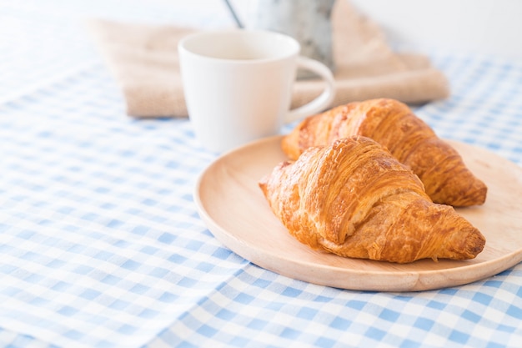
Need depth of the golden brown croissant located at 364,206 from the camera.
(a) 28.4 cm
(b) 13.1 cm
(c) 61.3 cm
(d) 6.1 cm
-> (c) 61.3 cm
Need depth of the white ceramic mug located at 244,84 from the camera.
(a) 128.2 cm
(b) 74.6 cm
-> (b) 74.6 cm
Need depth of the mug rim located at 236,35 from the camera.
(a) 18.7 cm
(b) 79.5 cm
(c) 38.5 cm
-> (b) 79.5 cm
